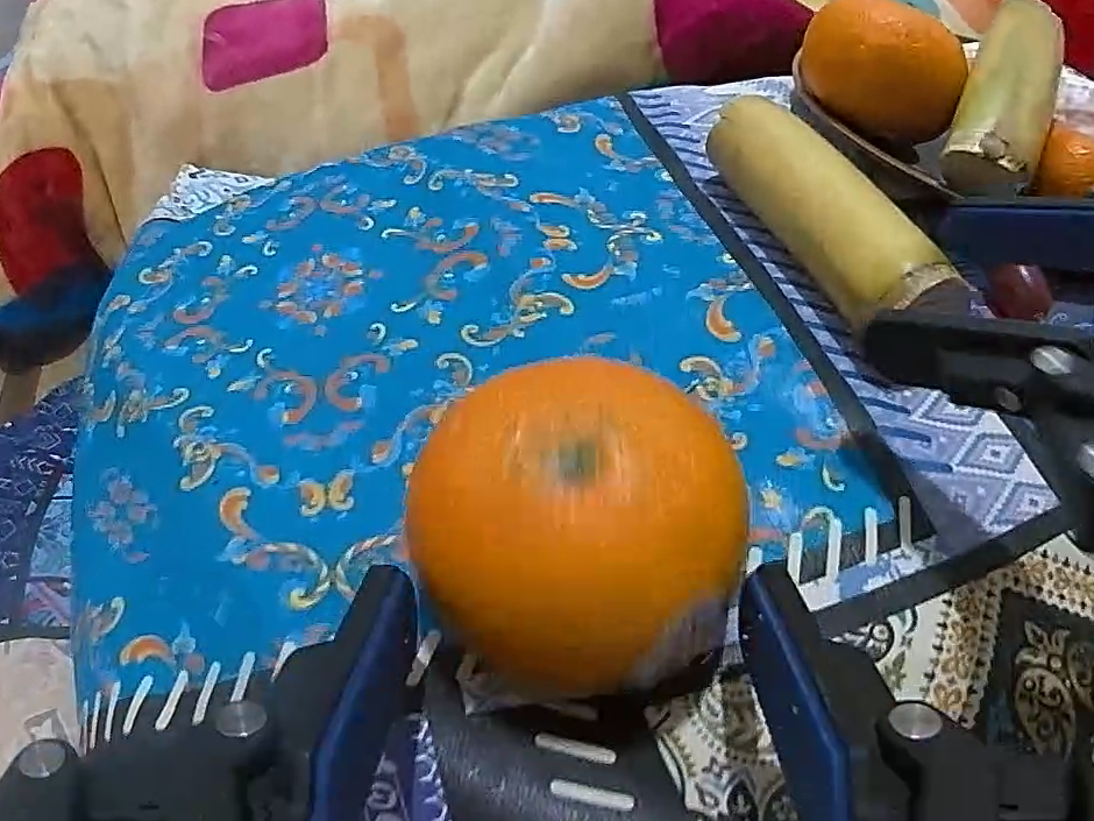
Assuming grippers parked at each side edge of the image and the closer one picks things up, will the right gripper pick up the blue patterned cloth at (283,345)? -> no
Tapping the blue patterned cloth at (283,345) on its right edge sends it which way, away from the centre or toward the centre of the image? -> away from the centre
